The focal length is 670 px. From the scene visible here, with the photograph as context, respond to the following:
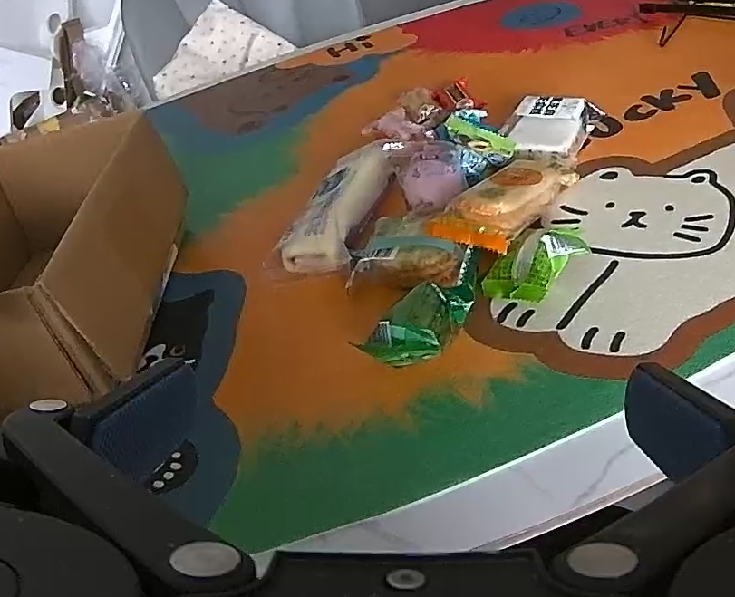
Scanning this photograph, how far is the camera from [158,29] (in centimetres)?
120.7

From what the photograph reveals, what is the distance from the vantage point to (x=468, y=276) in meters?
0.377

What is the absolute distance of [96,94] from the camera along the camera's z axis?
186.0 centimetres

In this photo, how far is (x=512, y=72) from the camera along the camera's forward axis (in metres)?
0.587

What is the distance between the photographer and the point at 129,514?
0.067m

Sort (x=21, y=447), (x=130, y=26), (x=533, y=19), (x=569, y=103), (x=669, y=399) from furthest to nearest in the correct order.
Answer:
1. (x=130, y=26)
2. (x=533, y=19)
3. (x=569, y=103)
4. (x=669, y=399)
5. (x=21, y=447)

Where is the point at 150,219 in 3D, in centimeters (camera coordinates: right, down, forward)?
(-14.1, -4.8, 42.4)

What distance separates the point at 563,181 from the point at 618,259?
0.072m

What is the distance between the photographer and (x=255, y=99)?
2.267 feet

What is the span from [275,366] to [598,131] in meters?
0.293

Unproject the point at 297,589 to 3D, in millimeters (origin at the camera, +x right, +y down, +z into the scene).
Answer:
(-7, 27, 58)

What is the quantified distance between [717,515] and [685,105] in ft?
1.612

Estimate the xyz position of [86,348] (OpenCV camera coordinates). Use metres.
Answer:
(-0.145, 0.029, 0.330)

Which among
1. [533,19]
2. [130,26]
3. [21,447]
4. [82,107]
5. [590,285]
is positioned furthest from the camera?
[82,107]

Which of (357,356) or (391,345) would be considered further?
(357,356)

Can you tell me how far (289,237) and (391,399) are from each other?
136mm

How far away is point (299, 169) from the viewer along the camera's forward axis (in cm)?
54.1

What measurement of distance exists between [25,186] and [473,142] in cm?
35.0

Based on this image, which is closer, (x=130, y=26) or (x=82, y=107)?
(x=130, y=26)

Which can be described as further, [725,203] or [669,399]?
[725,203]

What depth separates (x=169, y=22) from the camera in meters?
1.221

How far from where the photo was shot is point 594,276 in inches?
14.24

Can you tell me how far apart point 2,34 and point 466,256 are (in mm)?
2147
